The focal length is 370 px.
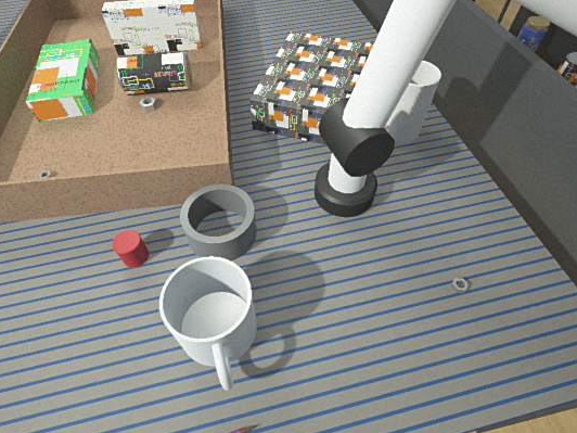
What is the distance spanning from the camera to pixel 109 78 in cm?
72.1

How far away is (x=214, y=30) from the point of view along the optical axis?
0.83 metres

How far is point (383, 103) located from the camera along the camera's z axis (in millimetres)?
400

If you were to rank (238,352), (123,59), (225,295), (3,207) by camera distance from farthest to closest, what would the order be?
(123,59)
(3,207)
(225,295)
(238,352)

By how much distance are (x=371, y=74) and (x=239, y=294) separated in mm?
286

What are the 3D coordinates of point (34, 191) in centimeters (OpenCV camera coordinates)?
(-33.9, -3.3, 47.7)

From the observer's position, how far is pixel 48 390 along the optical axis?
1.261ft

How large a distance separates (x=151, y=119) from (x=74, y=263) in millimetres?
291

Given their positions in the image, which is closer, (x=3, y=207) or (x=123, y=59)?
(x=3, y=207)

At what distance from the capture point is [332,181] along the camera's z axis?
1.662ft

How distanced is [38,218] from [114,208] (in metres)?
0.11

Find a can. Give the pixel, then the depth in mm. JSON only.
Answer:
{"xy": [154, 73], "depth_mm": 642}

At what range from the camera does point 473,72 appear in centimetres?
68.2

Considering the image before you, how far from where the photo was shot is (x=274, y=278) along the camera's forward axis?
46.7 centimetres

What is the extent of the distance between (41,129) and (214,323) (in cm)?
48.7

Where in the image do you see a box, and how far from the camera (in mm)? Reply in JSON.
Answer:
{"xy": [153, 25], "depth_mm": 732}

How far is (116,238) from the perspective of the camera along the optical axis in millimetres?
456

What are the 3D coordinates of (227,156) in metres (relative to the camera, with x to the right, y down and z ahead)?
(-0.083, -0.079, 0.491)
